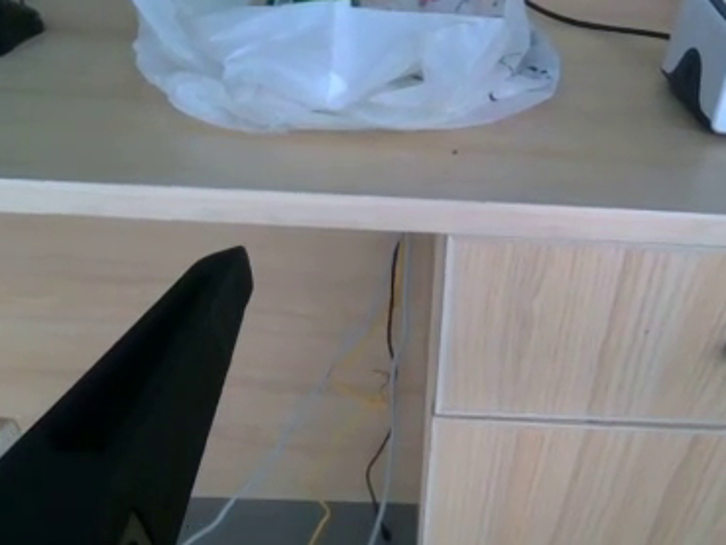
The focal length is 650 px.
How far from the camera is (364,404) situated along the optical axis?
1.020 m

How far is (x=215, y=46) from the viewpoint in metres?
0.281

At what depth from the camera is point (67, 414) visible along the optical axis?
0.087 meters

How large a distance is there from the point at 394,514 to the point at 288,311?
1.505 feet

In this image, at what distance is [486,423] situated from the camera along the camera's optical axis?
0.385 meters

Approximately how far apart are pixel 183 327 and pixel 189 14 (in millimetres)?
311

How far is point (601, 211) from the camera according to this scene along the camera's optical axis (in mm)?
285

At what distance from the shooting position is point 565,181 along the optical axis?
1.009 ft

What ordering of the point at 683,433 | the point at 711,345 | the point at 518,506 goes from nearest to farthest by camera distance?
the point at 711,345
the point at 683,433
the point at 518,506

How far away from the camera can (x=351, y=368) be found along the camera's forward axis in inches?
38.58

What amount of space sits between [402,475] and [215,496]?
36.2cm

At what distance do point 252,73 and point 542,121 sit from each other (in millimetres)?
178

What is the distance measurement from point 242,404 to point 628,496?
74.8cm

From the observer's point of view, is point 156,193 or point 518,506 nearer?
point 156,193

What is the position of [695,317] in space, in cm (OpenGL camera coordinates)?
(17.7, -2.4, -31.9)

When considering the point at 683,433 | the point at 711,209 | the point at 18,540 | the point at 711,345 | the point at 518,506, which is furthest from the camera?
the point at 518,506

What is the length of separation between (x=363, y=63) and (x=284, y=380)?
79.3 centimetres

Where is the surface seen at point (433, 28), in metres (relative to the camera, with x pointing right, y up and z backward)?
(0.030, 0.102, -0.268)

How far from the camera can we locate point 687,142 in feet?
1.140

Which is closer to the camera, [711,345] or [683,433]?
[711,345]

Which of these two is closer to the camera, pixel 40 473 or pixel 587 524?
pixel 40 473

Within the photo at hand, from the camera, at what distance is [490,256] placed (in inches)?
12.17

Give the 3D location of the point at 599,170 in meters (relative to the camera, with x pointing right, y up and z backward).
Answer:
(0.121, 0.052, -0.317)
